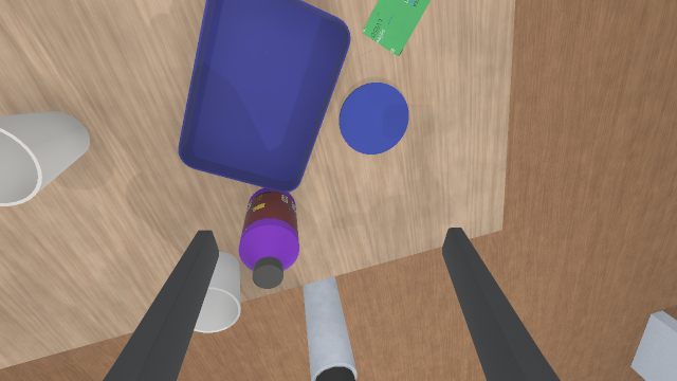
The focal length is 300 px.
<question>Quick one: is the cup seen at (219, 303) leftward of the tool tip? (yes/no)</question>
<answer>yes</answer>
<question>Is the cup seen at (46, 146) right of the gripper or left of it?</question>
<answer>Hmm, left.</answer>
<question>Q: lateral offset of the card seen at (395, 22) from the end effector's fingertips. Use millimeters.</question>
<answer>Looks like 76 mm right.</answer>
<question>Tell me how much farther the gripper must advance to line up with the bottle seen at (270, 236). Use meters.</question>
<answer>It's 0.140 m.</answer>
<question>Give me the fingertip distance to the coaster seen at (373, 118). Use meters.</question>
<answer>It measures 0.298 m.</answer>
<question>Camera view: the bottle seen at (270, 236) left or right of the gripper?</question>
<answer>Pretty sure it's left.</answer>
